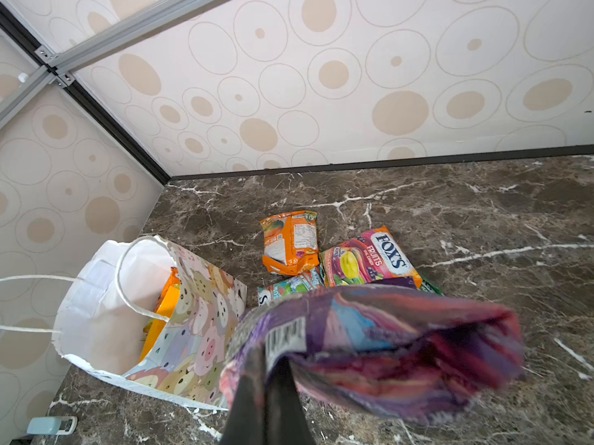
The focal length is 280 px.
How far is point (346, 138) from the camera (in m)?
0.654
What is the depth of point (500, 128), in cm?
52.6
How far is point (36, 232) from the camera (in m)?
0.680
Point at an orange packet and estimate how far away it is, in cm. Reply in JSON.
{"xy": [290, 257], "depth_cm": 54.5}
